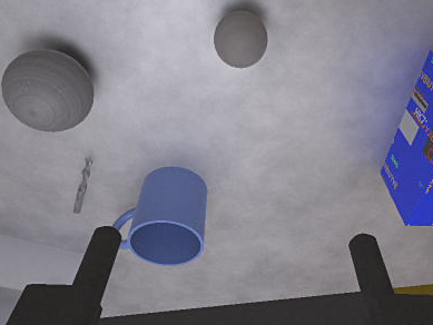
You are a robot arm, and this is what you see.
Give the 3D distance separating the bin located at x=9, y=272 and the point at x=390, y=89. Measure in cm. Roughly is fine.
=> ~49 centimeters
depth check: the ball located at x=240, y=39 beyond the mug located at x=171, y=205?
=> nope
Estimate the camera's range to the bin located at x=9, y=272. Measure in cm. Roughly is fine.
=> I'd estimate 45 centimeters.
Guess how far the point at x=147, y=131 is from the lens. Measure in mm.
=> 362 millimeters from the camera.
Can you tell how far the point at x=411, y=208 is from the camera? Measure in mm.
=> It's about 318 millimeters away.
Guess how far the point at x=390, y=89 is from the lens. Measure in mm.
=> Somewhere near 319 millimeters.
